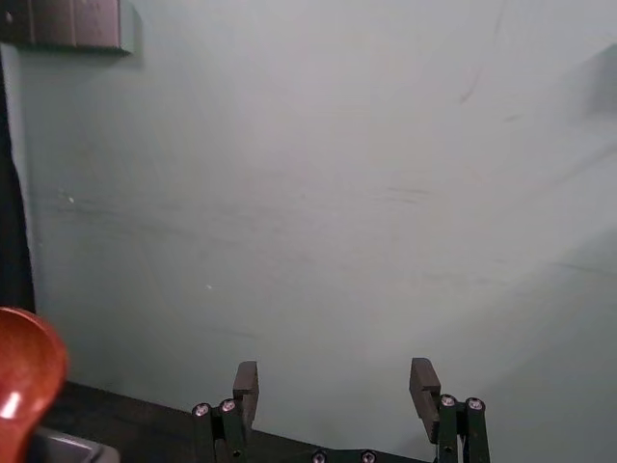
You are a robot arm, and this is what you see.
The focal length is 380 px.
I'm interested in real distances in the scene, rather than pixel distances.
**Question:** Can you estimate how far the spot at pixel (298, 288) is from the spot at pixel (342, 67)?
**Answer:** About 0.400 meters.

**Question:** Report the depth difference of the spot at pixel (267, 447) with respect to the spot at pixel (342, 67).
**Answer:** About -0.181 meters.

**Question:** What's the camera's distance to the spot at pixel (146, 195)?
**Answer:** About 0.747 meters.

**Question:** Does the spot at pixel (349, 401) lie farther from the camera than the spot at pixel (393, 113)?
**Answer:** Yes.

